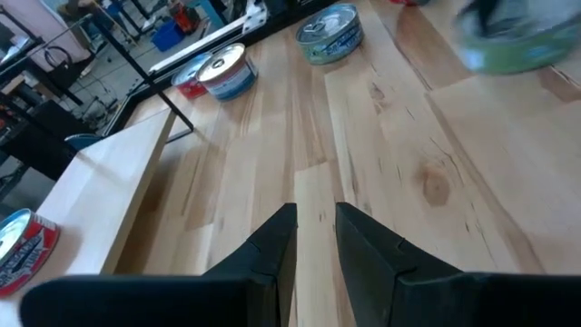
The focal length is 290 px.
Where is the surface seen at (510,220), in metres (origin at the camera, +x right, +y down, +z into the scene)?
(0.129, 0.032, 0.172)

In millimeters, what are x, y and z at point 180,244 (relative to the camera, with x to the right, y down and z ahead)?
(-111, 77, 289)

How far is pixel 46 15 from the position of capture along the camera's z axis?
3.903 meters

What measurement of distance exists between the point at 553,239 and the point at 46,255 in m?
0.419

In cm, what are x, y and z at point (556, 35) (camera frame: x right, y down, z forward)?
(19.8, -9.8, 21.8)

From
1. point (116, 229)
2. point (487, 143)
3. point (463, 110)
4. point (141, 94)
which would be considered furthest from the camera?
point (141, 94)

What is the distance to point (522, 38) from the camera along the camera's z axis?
223 millimetres

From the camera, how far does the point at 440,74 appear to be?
0.274 meters

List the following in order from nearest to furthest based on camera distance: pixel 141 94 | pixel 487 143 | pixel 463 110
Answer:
1. pixel 487 143
2. pixel 463 110
3. pixel 141 94

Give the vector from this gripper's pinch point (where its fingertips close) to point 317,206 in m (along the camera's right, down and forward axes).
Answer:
(0.010, 0.014, 0.133)

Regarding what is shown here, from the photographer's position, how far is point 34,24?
3759mm

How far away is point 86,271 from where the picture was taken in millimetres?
255

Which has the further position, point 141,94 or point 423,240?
point 141,94

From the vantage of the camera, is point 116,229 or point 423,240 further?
point 116,229

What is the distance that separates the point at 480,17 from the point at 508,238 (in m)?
0.189

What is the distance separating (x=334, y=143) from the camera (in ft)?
0.920

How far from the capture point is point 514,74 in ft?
0.773

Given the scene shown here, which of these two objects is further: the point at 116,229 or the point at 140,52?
the point at 140,52

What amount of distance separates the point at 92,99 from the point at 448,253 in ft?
15.296

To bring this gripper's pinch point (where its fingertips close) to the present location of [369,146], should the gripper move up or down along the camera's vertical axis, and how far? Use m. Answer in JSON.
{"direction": "up", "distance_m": 0.036}

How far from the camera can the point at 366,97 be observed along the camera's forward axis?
0.301 meters

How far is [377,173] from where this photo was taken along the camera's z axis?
9.31 inches

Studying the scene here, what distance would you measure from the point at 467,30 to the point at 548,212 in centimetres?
16.3

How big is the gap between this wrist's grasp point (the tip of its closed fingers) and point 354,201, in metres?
0.127

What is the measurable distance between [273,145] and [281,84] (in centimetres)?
11.8

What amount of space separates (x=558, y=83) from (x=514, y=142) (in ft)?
0.203

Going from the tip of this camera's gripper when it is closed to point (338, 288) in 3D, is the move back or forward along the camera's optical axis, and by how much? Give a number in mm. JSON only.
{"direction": "forward", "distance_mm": 84}
